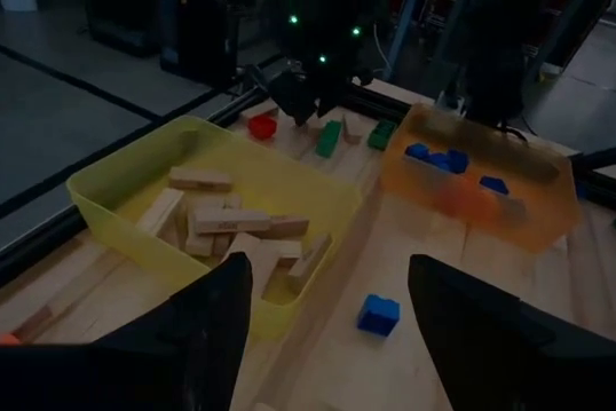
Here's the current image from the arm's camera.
The wooden block @ (x=204, y=179) lies at a distance from the blue brick @ (x=380, y=310) of about 26.5 cm.
Of the two, the wooden block @ (x=204, y=179) and the pale block @ (x=216, y=221), the farther is the wooden block.
Width-wise, the blue brick @ (x=380, y=310) comes in at 3.5 cm.
